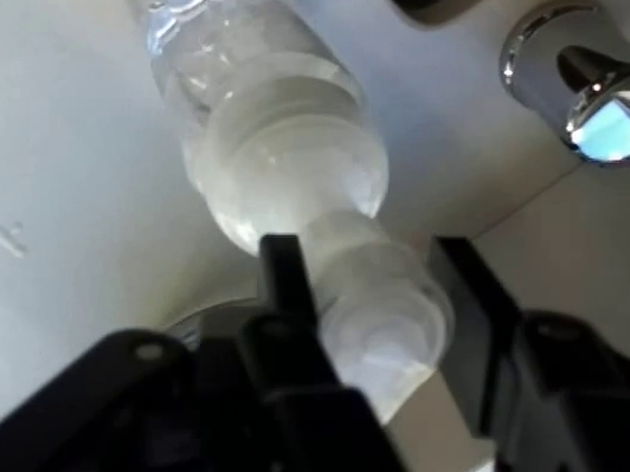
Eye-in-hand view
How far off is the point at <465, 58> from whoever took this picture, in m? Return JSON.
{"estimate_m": 0.349}
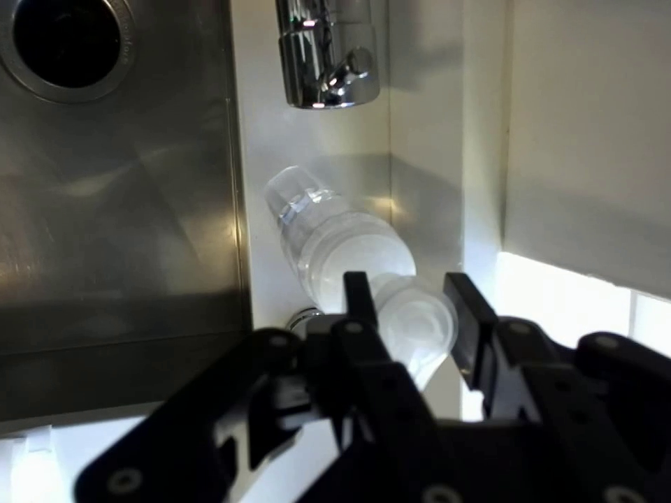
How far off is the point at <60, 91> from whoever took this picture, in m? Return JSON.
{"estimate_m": 0.440}
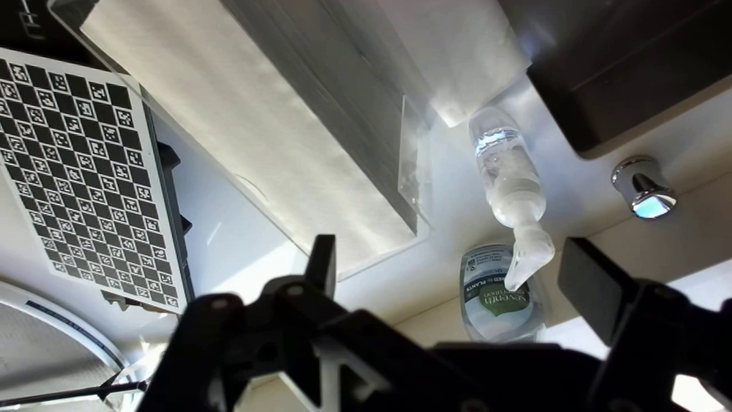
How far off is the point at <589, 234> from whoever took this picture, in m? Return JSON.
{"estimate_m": 0.508}
